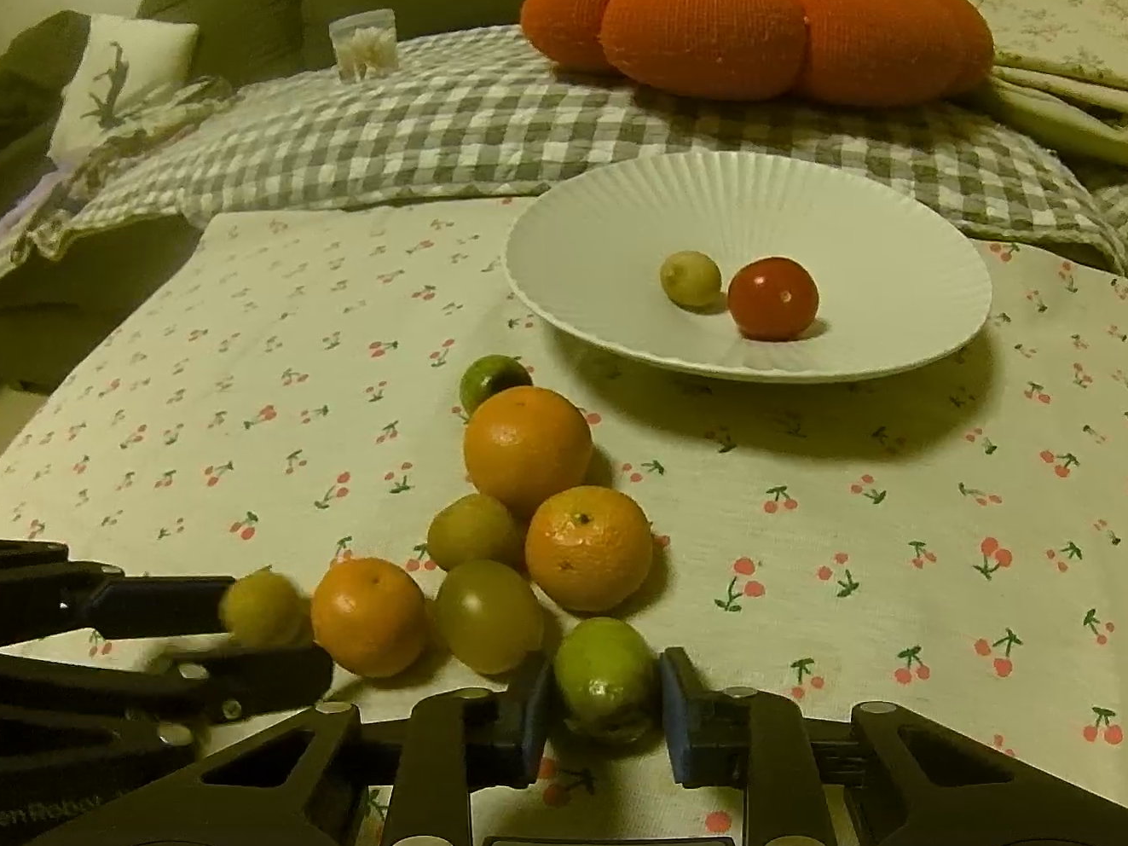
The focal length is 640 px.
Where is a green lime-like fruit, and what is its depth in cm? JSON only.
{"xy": [488, 375], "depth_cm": 21.8}
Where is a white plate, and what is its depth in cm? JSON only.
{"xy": [905, 291], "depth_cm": 24.8}
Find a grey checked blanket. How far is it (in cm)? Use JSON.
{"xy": [474, 117], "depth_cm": 36.9}
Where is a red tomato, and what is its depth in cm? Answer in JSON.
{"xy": [772, 294], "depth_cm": 23.2}
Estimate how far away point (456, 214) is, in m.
0.37
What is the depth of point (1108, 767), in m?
0.13
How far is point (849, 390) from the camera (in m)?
0.24
